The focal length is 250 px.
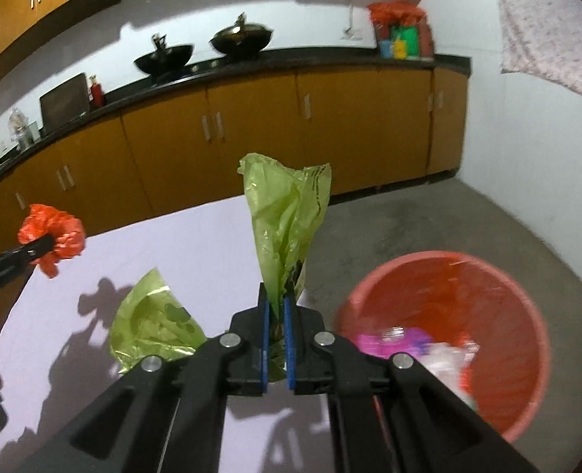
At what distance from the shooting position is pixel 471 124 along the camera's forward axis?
47.79 inches

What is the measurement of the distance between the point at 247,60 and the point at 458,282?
50.33 inches

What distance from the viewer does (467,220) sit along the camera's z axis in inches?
44.51

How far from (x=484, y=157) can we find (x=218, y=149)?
1.568 m

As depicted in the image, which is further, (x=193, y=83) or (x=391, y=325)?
(x=193, y=83)

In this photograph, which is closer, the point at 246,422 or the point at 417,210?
the point at 246,422

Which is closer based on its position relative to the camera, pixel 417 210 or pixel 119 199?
pixel 119 199

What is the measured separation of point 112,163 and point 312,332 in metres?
1.176

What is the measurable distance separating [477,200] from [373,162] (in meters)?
0.759

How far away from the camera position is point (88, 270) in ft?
1.133

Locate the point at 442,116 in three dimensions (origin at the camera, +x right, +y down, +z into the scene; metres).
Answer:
(0.910, -0.694, 1.177)

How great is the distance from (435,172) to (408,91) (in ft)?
1.909

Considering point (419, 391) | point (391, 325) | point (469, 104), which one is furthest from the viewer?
point (469, 104)

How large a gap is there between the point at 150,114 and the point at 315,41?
115.2cm

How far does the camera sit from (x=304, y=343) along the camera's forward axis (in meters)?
0.081

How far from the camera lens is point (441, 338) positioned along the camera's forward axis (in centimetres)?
36.4

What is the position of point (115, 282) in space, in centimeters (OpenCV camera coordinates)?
(-27.0, 7.4, 32.0)

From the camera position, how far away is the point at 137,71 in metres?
1.073

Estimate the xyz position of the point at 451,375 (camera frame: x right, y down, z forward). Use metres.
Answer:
(0.184, 0.158, 0.212)

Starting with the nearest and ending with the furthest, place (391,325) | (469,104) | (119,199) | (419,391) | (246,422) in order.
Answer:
1. (419,391)
2. (246,422)
3. (391,325)
4. (119,199)
5. (469,104)

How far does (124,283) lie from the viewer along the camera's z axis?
317 mm

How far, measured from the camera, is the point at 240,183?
1.126m

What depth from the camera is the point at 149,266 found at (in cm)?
34.5
